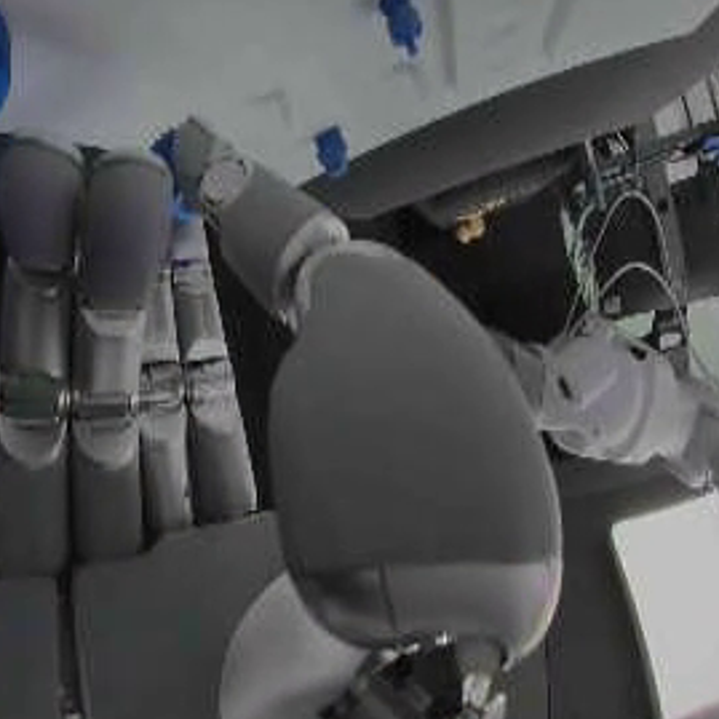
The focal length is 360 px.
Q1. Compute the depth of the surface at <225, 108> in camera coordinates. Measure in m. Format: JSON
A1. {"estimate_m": 0.148}

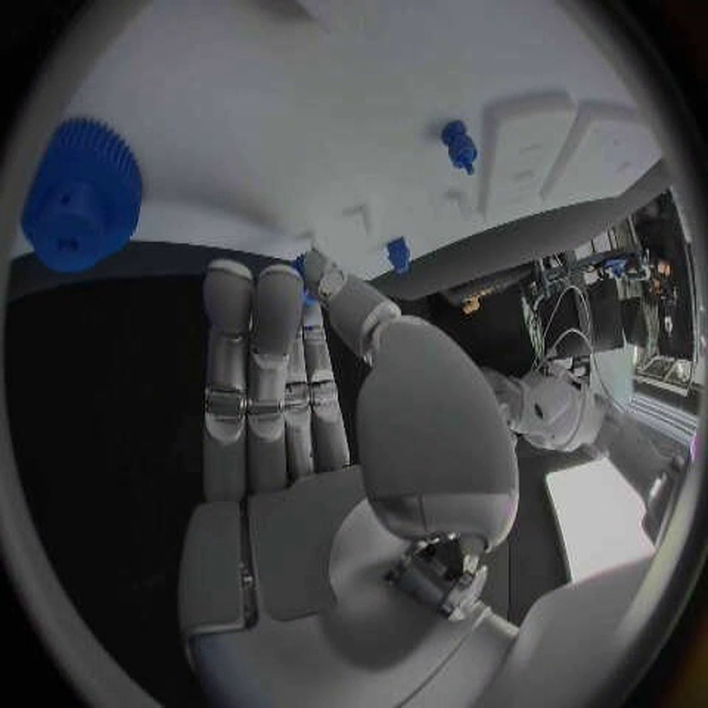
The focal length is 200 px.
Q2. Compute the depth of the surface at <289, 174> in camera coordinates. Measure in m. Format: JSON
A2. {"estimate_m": 0.080}

